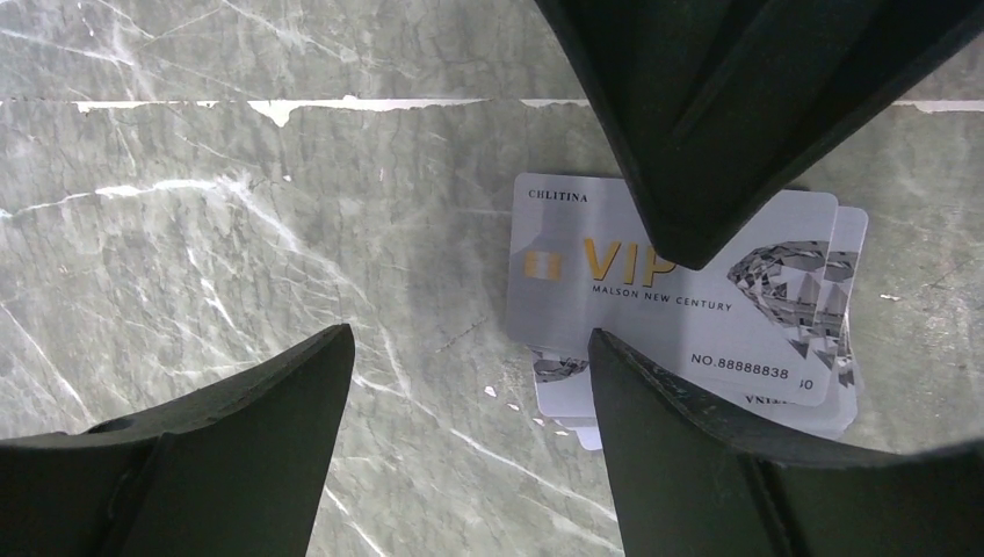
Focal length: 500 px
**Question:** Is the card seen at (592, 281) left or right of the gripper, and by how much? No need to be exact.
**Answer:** right by 4 centimeters

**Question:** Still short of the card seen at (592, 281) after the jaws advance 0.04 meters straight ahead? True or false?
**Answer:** false

